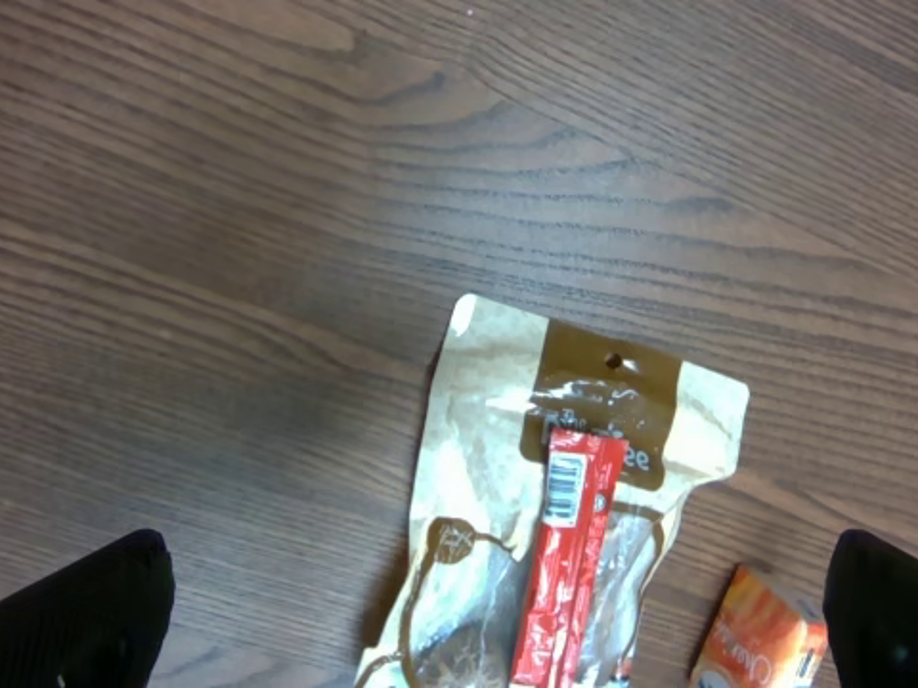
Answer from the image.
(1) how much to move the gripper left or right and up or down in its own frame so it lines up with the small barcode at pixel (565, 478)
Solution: 33 millimeters to the right and 95 millimeters down.
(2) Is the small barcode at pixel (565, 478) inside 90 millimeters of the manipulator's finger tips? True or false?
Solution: False.
